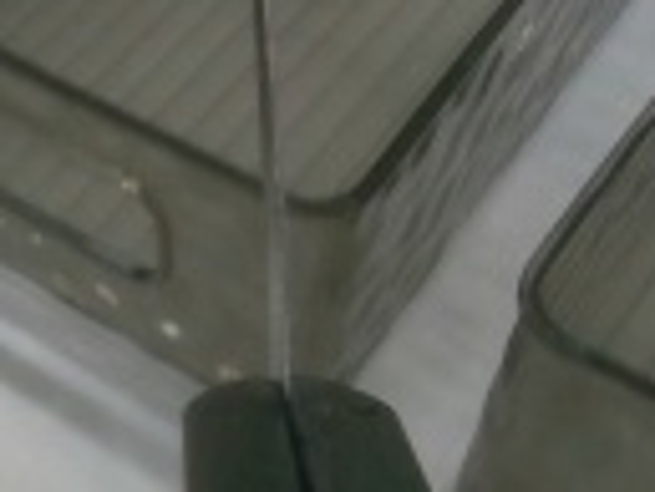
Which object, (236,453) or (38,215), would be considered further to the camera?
(38,215)

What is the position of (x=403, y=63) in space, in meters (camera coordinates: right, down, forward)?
(0.019, -0.047, 0.305)

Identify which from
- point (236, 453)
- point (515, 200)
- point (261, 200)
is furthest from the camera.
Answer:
point (515, 200)

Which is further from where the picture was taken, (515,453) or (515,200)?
(515,200)

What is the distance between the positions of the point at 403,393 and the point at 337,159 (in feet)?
0.219

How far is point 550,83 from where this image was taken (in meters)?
0.280

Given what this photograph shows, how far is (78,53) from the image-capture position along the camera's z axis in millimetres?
298

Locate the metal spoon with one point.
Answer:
(271, 109)

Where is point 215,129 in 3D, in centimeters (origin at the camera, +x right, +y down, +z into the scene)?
(-2.9, -2.9, 28.6)

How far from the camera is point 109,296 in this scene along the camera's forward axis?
0.234 metres

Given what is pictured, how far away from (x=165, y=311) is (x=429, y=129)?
0.220 feet

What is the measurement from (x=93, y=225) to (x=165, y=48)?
0.089 meters

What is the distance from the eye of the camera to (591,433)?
0.565 feet

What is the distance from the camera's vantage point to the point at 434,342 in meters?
0.254

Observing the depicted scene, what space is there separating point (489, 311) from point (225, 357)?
6.9 cm

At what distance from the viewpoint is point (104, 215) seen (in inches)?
8.89

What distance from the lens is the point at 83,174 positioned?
0.742ft

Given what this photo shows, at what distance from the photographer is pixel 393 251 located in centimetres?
21.6
